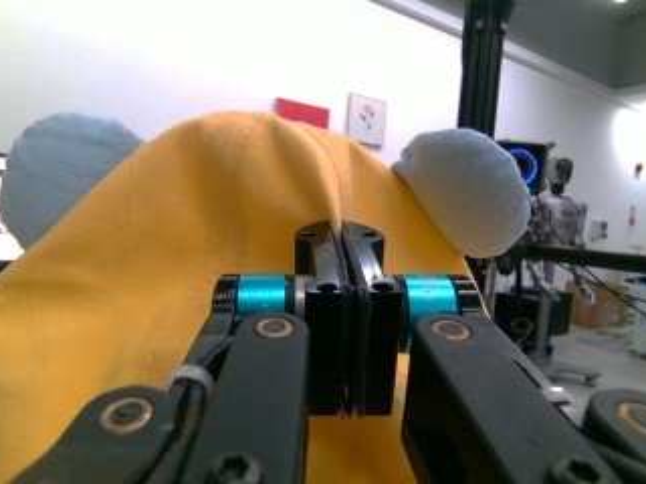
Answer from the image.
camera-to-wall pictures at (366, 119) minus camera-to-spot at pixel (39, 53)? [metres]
1.31
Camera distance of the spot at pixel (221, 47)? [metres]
3.03
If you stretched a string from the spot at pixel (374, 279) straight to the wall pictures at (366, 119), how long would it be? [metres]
3.83
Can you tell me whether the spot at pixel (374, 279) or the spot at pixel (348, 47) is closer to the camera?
spot at pixel (374, 279)
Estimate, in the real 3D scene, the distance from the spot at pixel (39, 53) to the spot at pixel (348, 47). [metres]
2.24
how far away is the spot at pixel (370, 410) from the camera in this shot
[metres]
0.09
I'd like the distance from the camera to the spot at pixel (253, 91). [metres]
3.19
